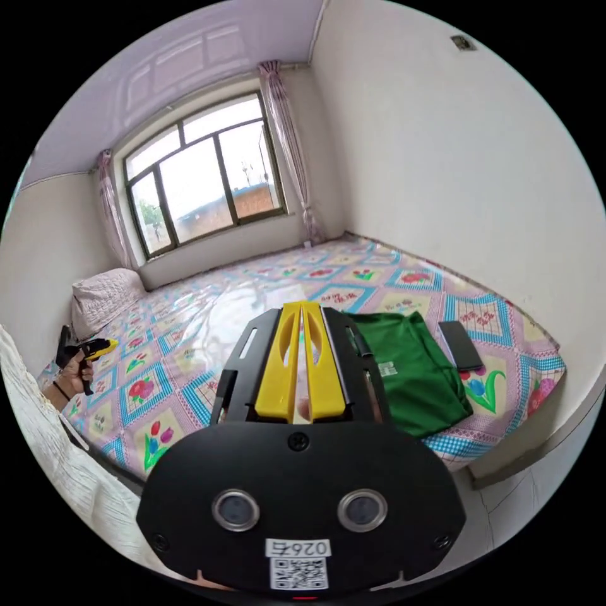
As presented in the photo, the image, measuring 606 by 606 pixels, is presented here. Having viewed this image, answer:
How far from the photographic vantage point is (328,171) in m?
2.100

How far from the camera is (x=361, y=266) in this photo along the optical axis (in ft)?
4.348

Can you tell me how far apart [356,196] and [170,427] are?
8.292 ft

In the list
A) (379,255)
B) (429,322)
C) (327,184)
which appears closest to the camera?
(429,322)

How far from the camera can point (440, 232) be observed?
0.855 meters

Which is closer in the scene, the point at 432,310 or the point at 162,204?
the point at 432,310

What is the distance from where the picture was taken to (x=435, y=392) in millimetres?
349

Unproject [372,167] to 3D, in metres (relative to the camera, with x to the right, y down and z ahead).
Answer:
(0.651, -1.328, 1.307)

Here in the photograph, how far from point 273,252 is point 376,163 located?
6.075ft

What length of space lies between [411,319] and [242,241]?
2.587 meters

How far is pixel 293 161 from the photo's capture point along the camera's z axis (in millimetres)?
1913

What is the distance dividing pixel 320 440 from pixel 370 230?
6.932 feet

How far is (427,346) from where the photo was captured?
0.474 meters

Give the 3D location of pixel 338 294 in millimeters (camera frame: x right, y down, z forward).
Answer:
(199, -78, 1012)

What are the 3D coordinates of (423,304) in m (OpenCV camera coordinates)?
(0.569, -0.016, 0.735)

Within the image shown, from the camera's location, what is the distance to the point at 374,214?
160.3 centimetres

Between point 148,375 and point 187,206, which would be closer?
point 148,375

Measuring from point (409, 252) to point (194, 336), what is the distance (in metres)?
1.654

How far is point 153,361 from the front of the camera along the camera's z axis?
0.782m

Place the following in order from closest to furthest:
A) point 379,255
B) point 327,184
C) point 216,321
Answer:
point 216,321 < point 379,255 < point 327,184

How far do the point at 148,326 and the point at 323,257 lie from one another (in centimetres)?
181.2

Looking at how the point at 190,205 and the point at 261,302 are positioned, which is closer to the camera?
the point at 261,302

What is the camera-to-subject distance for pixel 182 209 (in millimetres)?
2327
